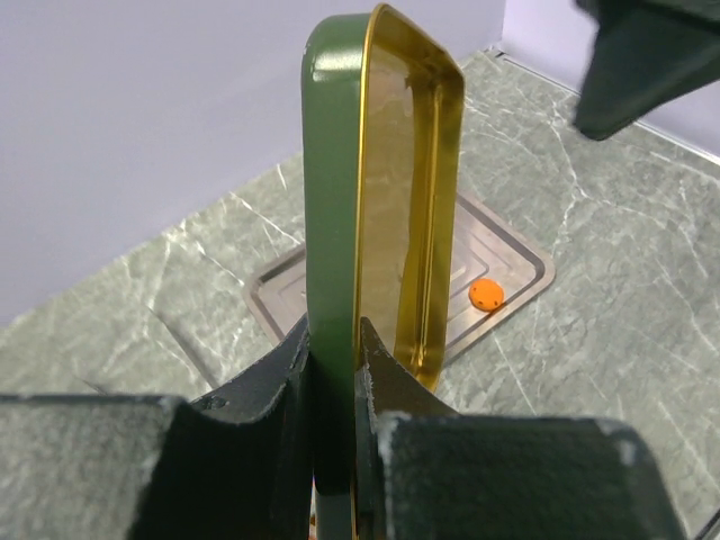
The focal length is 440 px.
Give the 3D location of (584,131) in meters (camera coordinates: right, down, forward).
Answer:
(0.091, -0.057, 0.177)

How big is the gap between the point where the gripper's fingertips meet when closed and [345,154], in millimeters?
72

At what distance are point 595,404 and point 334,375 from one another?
457 mm

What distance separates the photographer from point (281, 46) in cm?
61.9

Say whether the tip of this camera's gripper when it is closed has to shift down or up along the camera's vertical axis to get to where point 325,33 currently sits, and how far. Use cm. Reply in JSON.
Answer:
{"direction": "up", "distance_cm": 6.8}

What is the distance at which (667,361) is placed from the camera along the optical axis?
48.1 cm

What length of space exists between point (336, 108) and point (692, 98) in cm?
81.2

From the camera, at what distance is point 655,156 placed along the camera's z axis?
65.3 cm

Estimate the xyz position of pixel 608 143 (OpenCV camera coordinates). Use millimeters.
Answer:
(389, -202, 681)

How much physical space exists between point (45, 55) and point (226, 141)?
0.795 ft

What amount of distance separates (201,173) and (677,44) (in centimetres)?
62.0

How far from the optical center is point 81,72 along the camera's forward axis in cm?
48.9

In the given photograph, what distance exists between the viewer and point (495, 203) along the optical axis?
638 mm

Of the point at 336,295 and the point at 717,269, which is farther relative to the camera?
the point at 717,269

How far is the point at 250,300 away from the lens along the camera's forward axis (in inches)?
23.20

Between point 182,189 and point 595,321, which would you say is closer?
point 595,321

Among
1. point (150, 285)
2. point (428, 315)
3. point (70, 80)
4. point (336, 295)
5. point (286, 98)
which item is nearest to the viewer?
point (336, 295)

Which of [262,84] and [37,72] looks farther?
[262,84]

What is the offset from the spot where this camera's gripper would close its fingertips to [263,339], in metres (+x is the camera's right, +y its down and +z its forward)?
(-0.114, 0.066, 0.409)

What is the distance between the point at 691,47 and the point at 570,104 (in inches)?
25.74

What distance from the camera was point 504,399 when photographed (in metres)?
0.480

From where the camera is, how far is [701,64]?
0.538 feet

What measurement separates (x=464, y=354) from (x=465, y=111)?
45.5 centimetres

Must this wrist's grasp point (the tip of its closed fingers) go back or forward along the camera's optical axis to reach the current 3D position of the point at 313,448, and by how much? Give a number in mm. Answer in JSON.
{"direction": "back", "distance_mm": 37}

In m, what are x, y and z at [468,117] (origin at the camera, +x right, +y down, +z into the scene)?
(0.189, -0.267, 0.754)

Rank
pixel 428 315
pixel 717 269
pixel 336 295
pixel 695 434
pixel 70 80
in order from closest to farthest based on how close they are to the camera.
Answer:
1. pixel 336 295
2. pixel 428 315
3. pixel 695 434
4. pixel 70 80
5. pixel 717 269

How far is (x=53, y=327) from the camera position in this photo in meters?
0.607
